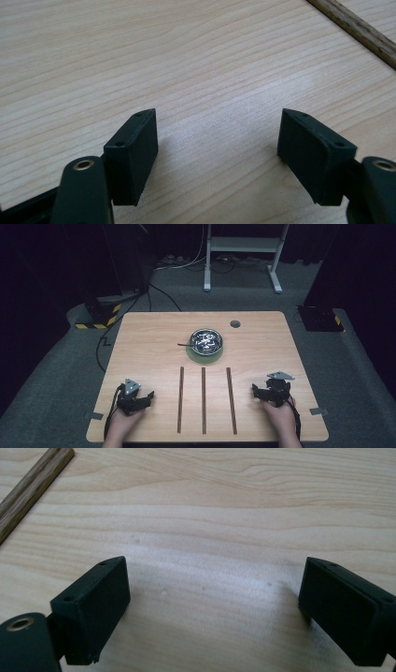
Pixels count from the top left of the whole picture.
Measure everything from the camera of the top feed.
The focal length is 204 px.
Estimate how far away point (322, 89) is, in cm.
12.6
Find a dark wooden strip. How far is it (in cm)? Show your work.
Location: (354, 30)
Edge pixels: (351, 35), (363, 19)
Span in pixels = √((363 − 351)² + (35 − 19)²) = 20 px
Actual span ≈ 1.4 cm
Depth = focal length × actual span ÷ span in pixels = 204 × 1.4 ÷ 20 = 14.3 cm
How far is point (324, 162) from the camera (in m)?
0.067
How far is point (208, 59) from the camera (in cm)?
13.9
